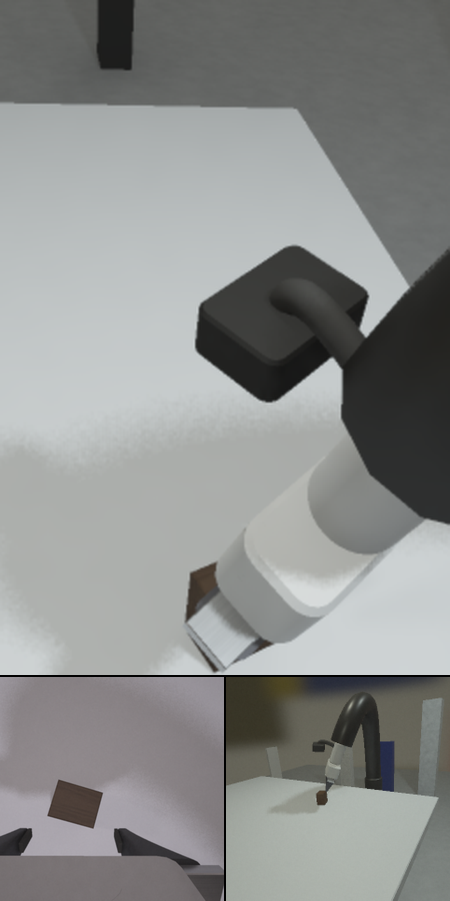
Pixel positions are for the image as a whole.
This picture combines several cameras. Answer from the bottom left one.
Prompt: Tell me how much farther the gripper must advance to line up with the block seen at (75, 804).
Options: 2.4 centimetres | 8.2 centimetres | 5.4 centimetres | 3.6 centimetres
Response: 2.4 centimetres

